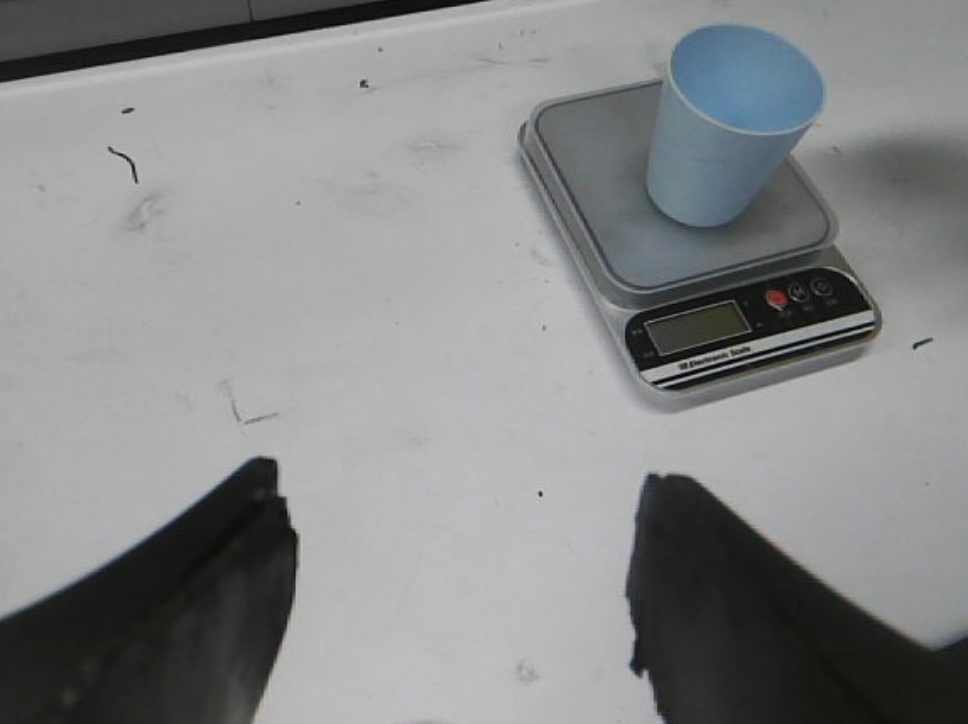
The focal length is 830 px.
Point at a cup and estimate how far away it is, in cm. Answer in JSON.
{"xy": [740, 91], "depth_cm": 43.4}
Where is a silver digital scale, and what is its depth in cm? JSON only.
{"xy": [752, 302], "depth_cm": 44.6}
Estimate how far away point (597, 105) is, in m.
0.494
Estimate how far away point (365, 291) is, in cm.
45.8
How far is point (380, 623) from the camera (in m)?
0.364
